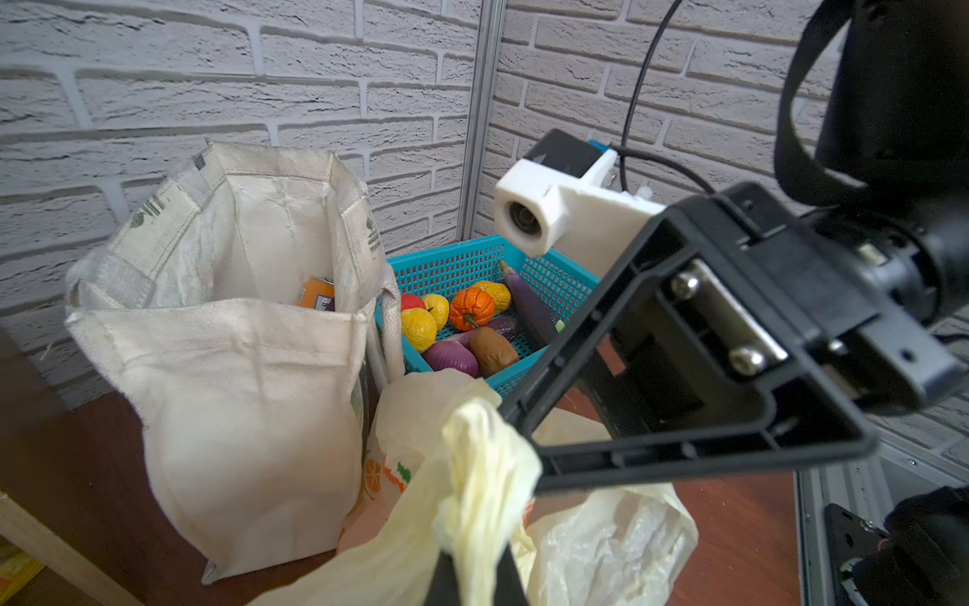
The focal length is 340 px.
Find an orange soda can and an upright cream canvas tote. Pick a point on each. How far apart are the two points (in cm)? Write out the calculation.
Orange soda can: pixel (316, 291), depth ≈ 42.7 cm
Upright cream canvas tote: pixel (236, 399), depth ≈ 21.0 cm
Offset in the image plane ≈ 9.3 cm
Depth offset = 42.7 − 21.0 = 21.7 cm
Total distance = √(offset in the image plane² + depth offset²) = √(9.3² + 21.7²) = 23.6 cm
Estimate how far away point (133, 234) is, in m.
0.23
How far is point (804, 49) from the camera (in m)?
0.12
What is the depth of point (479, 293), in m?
0.55
